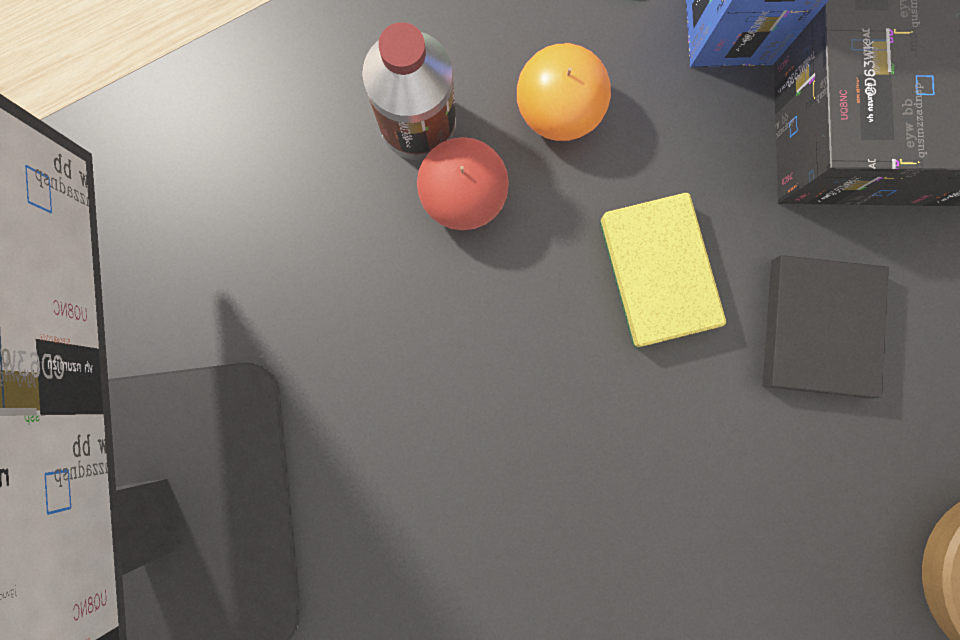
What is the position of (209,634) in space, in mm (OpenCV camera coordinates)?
(-204, 238, 597)

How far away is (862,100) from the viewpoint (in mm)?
554

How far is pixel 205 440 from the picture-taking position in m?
0.613

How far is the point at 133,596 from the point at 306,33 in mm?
469

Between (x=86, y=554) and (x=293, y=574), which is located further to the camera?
(x=293, y=574)

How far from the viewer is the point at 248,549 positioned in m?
0.604

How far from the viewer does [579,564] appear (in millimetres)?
613

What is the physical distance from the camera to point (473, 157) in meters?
0.584

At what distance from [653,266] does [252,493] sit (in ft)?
1.169

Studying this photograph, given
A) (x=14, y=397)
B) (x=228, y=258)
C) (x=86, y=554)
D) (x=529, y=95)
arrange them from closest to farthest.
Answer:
1. (x=14, y=397)
2. (x=86, y=554)
3. (x=529, y=95)
4. (x=228, y=258)

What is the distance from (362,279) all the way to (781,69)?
1.246 ft

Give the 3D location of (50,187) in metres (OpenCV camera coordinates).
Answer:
(-0.253, -0.078, 0.466)

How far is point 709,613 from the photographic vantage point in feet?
2.000

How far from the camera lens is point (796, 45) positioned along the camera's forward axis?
61.1 centimetres

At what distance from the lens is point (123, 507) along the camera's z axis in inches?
20.89

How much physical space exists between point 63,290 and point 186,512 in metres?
0.218

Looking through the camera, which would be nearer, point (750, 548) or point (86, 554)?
point (86, 554)
